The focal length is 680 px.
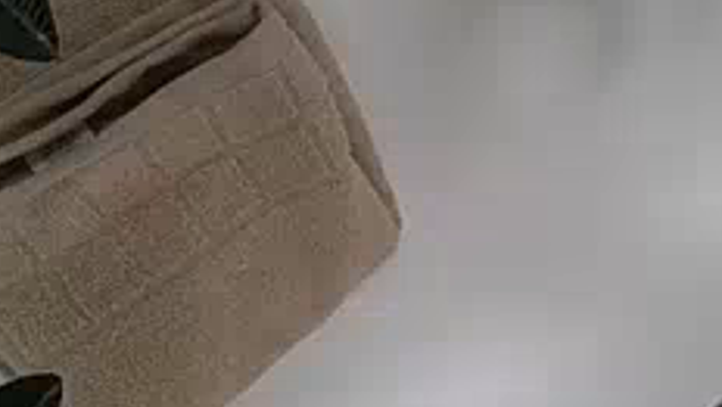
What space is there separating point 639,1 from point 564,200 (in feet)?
0.513

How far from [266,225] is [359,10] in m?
0.133

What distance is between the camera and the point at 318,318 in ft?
1.065

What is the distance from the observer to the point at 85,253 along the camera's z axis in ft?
0.862

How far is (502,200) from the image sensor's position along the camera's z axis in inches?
16.59

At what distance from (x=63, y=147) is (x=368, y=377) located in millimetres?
203

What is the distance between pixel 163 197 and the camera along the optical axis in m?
0.276

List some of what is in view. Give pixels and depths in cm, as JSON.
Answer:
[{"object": "folded towel", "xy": [182, 234], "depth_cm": 28.2}]

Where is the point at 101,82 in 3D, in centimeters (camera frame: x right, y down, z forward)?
(-10.4, -4.9, 26.6)

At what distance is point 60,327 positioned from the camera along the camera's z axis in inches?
10.24

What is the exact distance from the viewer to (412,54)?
1.246 ft

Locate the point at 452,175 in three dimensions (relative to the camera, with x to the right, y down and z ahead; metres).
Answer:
(0.053, -0.016, 0.399)

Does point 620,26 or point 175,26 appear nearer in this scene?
point 175,26

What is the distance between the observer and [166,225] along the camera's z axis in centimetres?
27.8

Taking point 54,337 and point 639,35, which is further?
point 639,35

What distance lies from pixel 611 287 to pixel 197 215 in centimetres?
31.8

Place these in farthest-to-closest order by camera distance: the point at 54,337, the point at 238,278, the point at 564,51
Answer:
the point at 564,51 > the point at 238,278 > the point at 54,337

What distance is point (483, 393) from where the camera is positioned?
41.8cm
